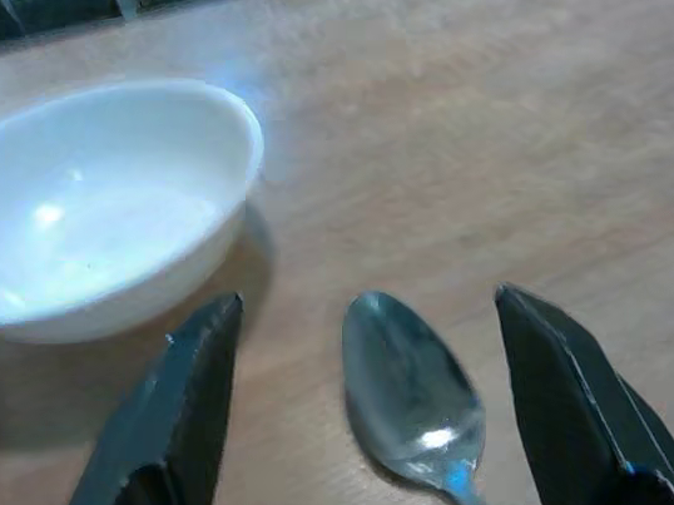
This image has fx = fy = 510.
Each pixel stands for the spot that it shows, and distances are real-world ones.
Please compute the straight-line distance between the point at (135, 491) and the point at (586, 419). 0.061 m.
Need the farther of the point at (457, 164) and the point at (273, 113) from the camera. The point at (273, 113).
How far is the point at (638, 441) located from the point at (273, 113)? 0.275 m.
Along the viewing direction, how far away is the point at (638, 441)? 0.068 m.
Say which is more distant from the camera: the point at (135, 491) or the point at (139, 212). The point at (139, 212).
Work out how far the point at (586, 419) is from the camera's viewpoint. 0.071 m.
Please tell me the depth of the point at (345, 489) as seen from the camera. 0.149 m.
